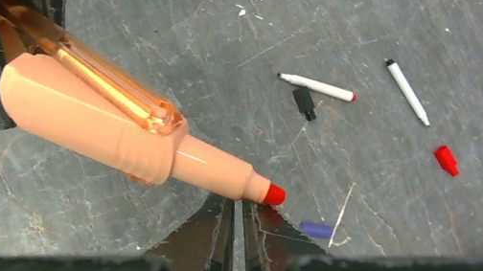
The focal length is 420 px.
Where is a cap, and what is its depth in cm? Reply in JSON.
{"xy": [303, 97], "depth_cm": 39.8}
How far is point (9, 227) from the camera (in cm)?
32.0
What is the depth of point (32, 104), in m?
0.105
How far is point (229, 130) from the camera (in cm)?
38.2
